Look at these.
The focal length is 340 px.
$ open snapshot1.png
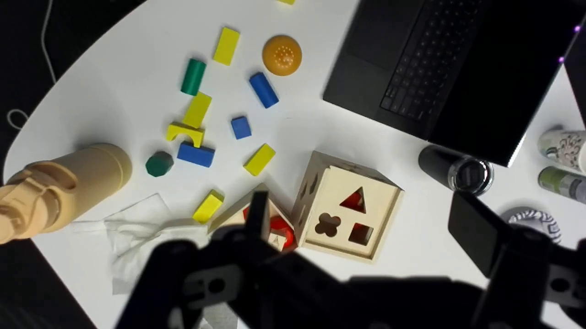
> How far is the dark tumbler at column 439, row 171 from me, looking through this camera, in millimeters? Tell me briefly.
It's about 590 millimetres away.
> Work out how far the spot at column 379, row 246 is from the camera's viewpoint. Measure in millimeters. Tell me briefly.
Its depth is about 565 millimetres.
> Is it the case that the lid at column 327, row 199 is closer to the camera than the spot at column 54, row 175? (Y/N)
N.
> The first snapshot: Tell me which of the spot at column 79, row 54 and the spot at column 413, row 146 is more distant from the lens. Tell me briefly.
The spot at column 79, row 54.
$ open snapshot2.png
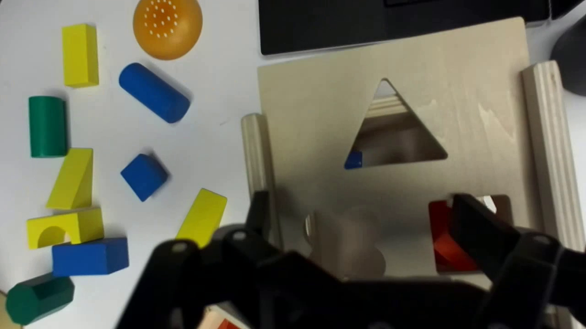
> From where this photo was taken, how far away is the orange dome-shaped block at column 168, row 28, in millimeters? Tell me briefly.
313 millimetres.
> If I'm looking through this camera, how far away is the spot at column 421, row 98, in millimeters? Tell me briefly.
The spot at column 421, row 98 sits about 159 millimetres away.
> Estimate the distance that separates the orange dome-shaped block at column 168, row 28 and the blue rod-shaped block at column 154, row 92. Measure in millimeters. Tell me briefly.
Approximately 63 millimetres.
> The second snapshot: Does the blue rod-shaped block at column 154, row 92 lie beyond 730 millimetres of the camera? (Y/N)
N.
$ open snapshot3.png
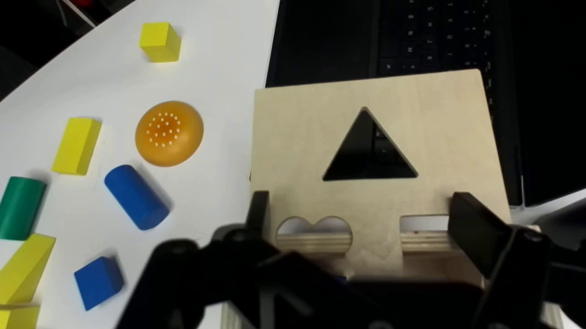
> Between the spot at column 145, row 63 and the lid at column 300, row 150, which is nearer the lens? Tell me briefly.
The lid at column 300, row 150, by the look of it.
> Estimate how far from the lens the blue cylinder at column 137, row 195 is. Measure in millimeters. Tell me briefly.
Looks like 303 millimetres.
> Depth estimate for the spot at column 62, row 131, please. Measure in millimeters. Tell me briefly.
It's 371 millimetres away.
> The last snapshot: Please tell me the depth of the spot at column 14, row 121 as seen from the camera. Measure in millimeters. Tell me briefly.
387 millimetres.
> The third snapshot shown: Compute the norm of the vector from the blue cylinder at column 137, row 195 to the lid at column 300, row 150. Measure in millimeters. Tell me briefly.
Roughly 195 millimetres in a straight line.
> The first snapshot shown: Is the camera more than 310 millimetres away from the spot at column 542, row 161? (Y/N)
Y.
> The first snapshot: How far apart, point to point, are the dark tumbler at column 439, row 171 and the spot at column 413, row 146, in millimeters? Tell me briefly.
About 106 millimetres.
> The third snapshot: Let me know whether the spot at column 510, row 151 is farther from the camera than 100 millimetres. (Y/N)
Y.
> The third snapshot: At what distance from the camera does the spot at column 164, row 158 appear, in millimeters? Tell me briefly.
It's 330 millimetres away.
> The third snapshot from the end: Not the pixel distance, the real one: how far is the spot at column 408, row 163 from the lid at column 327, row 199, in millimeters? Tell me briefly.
237 millimetres or so.
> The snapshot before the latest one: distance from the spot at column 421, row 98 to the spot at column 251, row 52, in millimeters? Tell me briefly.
Straight line: 198 millimetres.
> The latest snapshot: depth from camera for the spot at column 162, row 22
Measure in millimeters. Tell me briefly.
About 359 millimetres.
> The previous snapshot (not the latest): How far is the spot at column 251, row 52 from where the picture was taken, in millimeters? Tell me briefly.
Its depth is about 314 millimetres.
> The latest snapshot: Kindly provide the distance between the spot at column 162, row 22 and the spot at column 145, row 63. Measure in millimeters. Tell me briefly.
I get 52 millimetres.
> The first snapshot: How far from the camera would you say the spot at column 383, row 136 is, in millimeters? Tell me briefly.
I'd estimate 671 millimetres.
